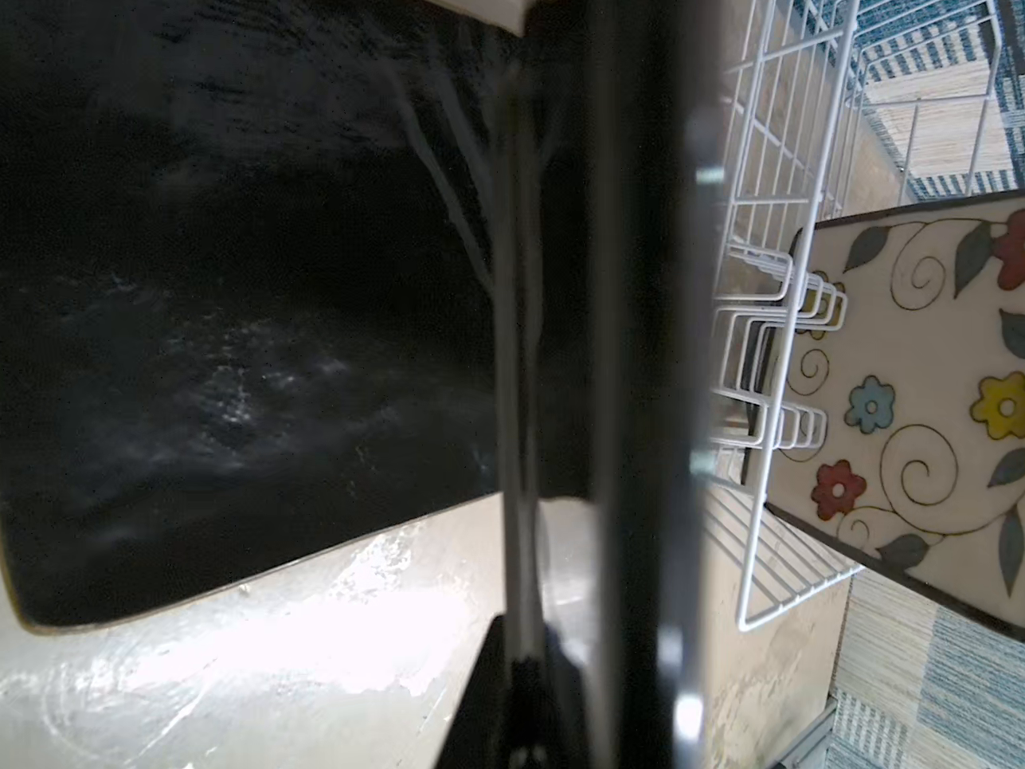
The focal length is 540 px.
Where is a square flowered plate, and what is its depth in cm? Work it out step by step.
Pixel: (954, 378)
Endpoints: (900, 582), (977, 198)
Span in the image = sqrt((977 - 900)**2 + (582 - 198)**2) = 392 px
Actual span ~ 21.5 cm
Distance from the camera = focal length * actual span / span in the image = 540 * 21.5 / 392 = 29.6 cm
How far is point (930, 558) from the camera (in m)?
0.30
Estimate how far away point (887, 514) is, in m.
0.33
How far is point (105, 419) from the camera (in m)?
0.15
